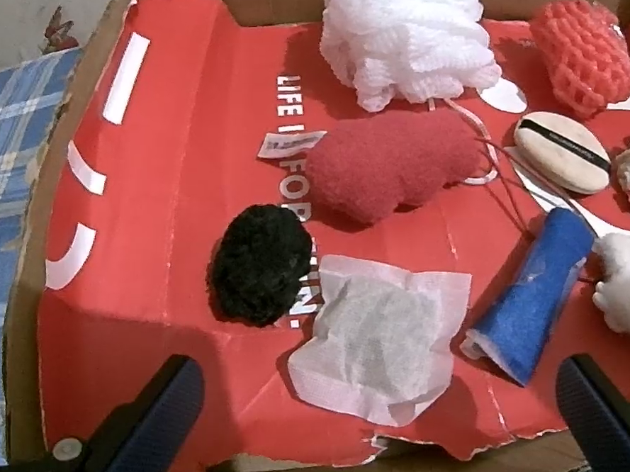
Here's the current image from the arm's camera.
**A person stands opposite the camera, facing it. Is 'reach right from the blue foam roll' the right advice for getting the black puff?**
yes

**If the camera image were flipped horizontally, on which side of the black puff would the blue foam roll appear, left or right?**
left

